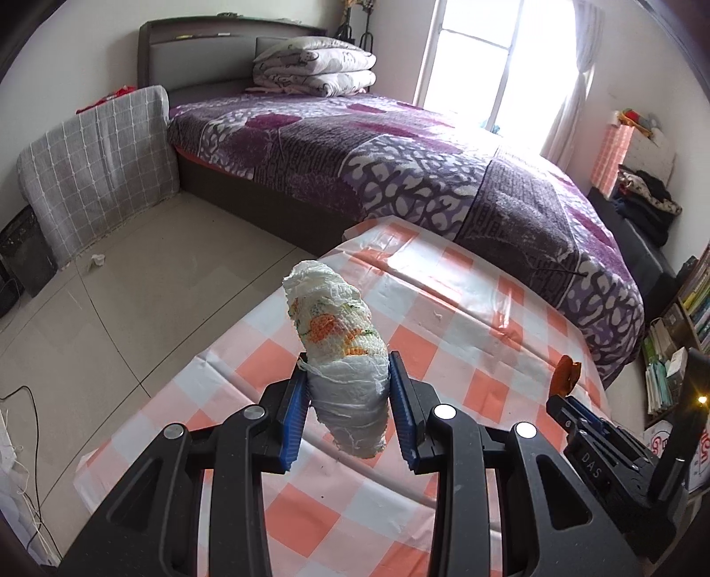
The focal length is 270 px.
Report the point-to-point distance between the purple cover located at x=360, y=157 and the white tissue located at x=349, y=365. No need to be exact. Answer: 55 cm
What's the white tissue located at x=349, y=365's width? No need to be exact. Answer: 3 cm
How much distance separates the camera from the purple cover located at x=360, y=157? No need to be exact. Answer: 55 cm
